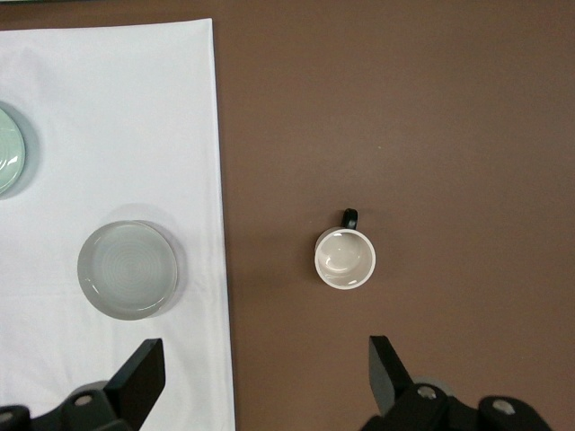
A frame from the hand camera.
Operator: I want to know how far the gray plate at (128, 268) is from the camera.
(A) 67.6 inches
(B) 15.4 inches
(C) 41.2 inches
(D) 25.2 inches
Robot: D
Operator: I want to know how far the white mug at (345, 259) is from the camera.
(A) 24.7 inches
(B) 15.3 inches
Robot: A
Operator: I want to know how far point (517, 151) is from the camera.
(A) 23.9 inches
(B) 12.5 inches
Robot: A
